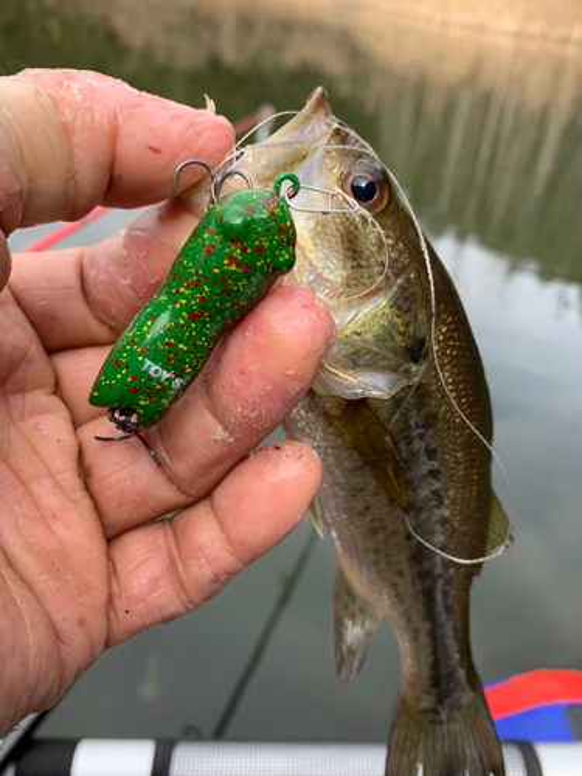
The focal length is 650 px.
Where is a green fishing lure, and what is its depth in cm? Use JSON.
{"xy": [197, 306], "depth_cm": 12.5}
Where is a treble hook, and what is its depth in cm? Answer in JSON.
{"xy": [128, 427], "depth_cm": 13.6}
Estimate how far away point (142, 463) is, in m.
0.155
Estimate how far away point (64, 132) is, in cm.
13.6
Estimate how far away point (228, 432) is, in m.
0.143
